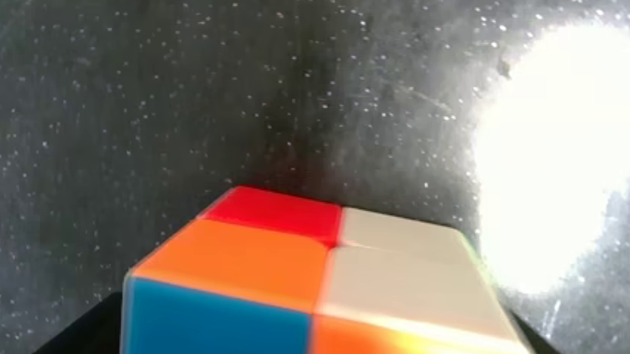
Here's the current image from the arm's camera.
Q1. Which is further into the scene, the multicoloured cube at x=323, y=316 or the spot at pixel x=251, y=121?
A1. the spot at pixel x=251, y=121

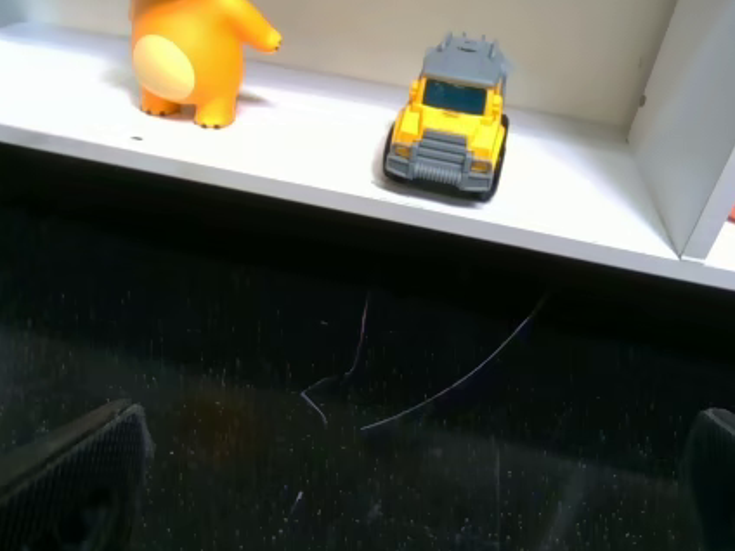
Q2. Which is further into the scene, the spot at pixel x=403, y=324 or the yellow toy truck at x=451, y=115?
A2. the spot at pixel x=403, y=324

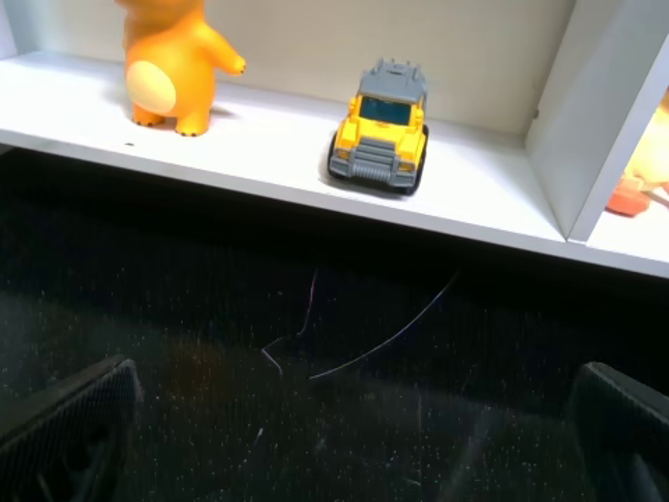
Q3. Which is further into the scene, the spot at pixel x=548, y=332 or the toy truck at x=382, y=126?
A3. the spot at pixel x=548, y=332

